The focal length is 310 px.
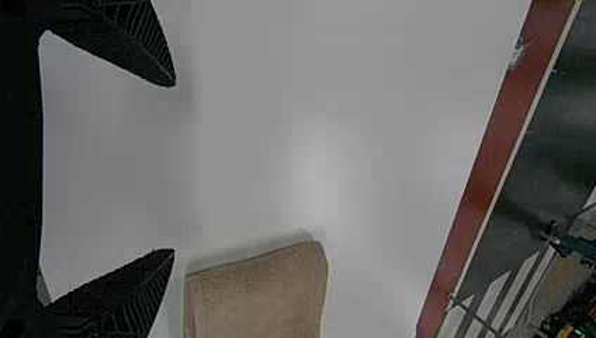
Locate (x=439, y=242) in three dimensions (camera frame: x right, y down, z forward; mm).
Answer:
(274, 146, 588)

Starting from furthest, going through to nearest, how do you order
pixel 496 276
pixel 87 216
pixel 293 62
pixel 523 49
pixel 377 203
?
1. pixel 496 276
2. pixel 523 49
3. pixel 377 203
4. pixel 293 62
5. pixel 87 216

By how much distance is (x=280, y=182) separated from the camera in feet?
1.036

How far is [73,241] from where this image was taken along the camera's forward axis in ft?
0.755

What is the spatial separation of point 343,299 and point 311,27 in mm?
399

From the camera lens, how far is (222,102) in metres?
0.249

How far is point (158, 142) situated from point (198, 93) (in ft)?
0.162

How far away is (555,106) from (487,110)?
315.5 cm

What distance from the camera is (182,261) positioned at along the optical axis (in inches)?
11.40

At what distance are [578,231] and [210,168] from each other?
283.55 inches

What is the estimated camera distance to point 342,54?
0.293 m

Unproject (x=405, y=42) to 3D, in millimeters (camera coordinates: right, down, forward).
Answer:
(117, -136, 331)

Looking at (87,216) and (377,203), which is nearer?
(87,216)

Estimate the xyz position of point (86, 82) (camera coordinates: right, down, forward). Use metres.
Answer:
(-0.137, -0.055, 0.195)

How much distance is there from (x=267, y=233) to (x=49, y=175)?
199 millimetres

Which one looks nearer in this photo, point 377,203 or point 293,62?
point 293,62

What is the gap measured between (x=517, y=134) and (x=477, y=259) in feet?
4.646

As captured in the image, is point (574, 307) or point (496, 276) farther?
point (574, 307)

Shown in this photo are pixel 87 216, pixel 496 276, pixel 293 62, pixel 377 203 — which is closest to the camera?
pixel 87 216

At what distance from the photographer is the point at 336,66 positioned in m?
0.295

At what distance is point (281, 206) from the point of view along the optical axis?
0.330 m

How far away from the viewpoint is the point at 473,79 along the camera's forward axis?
428mm

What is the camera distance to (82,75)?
0.193 metres
